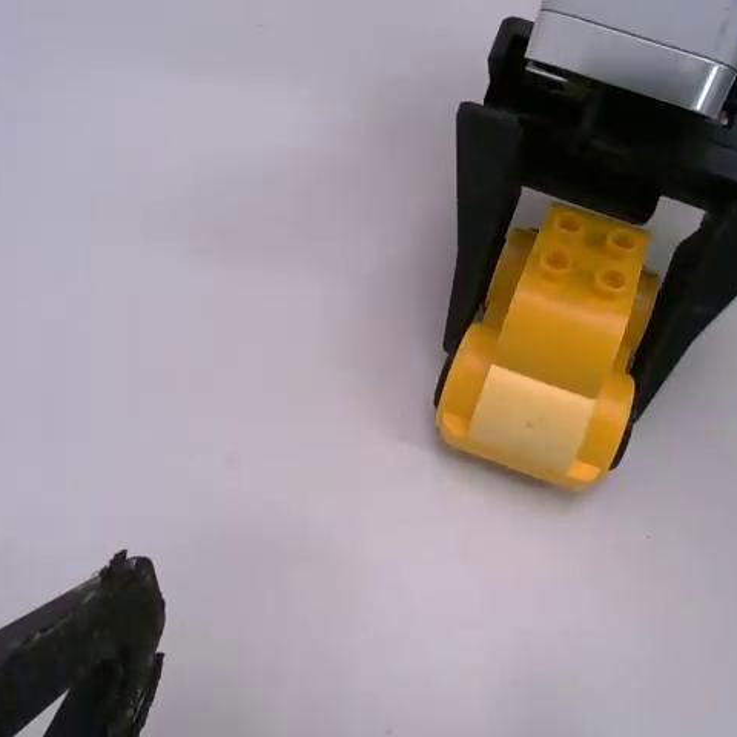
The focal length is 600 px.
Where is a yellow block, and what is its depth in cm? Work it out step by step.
Pixel: (538, 392)
Endpoints: (513, 469), (602, 217)
Size in the image = sqrt((602 - 513)^2 + (469 - 217)^2) = 267 px
True size: about 8.1 cm
Depth = focal length * true size / size in the image = 600 * 8.1 / 267 = 18.2 cm
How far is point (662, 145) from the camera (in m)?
0.170
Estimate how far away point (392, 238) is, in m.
0.248
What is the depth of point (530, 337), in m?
0.167
